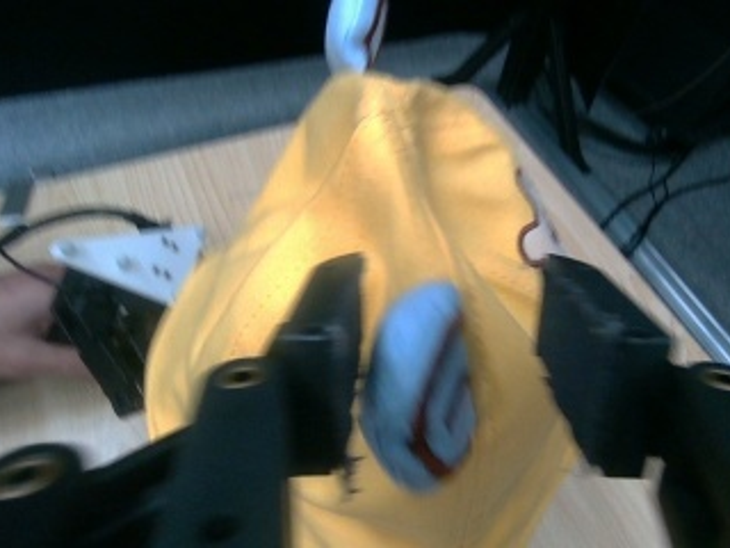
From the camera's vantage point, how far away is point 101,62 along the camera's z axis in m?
1.277

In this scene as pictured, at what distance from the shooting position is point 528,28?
136.4 centimetres

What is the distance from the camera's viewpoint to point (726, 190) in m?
1.445

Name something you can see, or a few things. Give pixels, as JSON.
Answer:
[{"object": "hat", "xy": [423, 195]}]

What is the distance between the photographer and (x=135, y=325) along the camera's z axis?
336 mm

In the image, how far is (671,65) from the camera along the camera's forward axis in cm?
120.6

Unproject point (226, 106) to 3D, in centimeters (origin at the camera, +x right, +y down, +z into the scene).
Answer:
(-37.0, -45.4, 136.9)

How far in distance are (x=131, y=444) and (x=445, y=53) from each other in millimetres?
1557

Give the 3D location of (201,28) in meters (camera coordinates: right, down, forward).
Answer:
(-0.411, -0.623, 1.286)

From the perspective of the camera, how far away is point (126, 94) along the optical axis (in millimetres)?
1363

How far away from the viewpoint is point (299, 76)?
1452 mm

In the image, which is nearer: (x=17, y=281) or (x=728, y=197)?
(x=17, y=281)

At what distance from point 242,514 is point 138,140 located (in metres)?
1.406

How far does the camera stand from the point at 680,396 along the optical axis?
0.066 metres

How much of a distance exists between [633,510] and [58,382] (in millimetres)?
444

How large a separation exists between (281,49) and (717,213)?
53.42 inches

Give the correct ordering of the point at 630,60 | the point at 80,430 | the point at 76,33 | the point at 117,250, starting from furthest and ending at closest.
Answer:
the point at 630,60 → the point at 76,33 → the point at 80,430 → the point at 117,250

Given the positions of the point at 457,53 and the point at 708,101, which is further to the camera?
the point at 457,53
